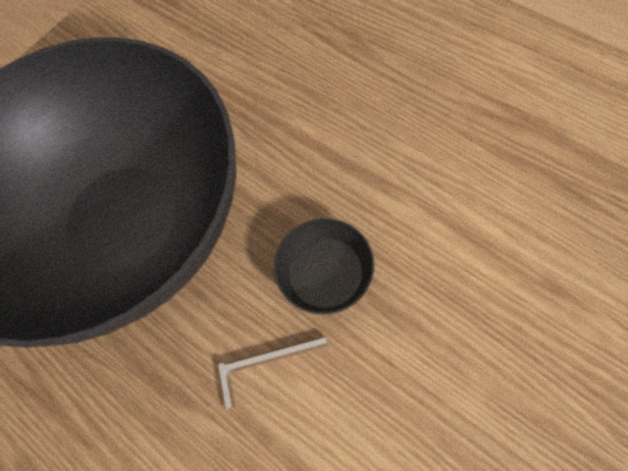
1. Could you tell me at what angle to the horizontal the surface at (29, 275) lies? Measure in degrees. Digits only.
38
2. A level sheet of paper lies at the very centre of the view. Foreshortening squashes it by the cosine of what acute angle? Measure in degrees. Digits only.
22
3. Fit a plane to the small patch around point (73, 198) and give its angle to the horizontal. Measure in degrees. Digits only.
9
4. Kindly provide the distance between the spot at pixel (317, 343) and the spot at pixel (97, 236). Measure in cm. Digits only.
15.2
